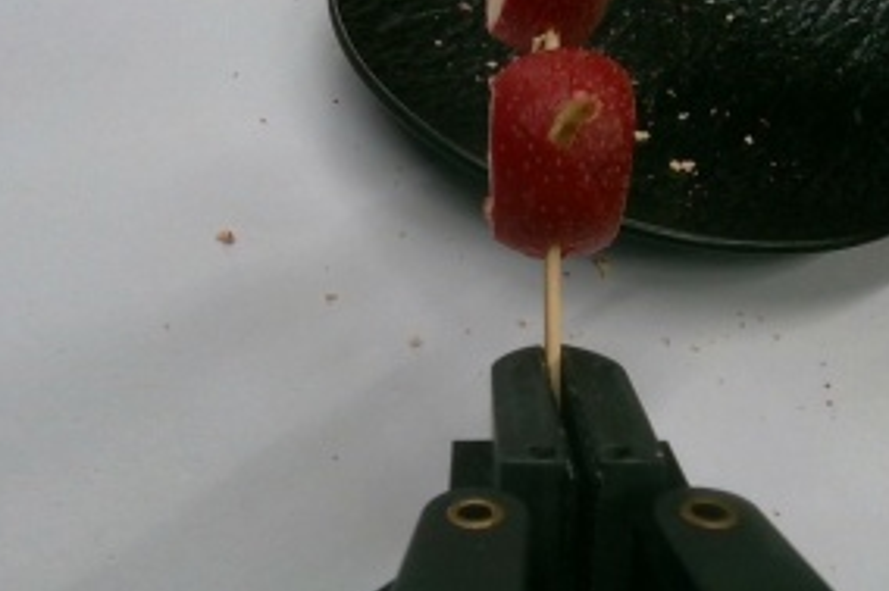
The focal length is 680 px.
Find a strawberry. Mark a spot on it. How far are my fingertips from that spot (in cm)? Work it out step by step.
Where the fingertips would meet: at (540, 411), depth ~ 11.4 cm
Strawberry: at (561, 92), depth ~ 8.2 cm
Ahead = object depth - fingertip depth = 8.2 - 11.4 = -3.2 cm
Right of the fingertips ~ 0.0 cm
Down from the fingertips ~ -4.1 cm
Total distance = sqrt(ahead**2 + right**2 + down**2) = sqrt((-3.2)**2 + 0.0**2 + (-4.1)**2) = 5.2 cm
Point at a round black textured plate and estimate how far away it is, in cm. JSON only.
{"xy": [806, 117], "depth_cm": 22.0}
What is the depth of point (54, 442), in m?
0.135
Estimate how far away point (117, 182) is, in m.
0.176
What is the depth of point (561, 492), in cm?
7.5
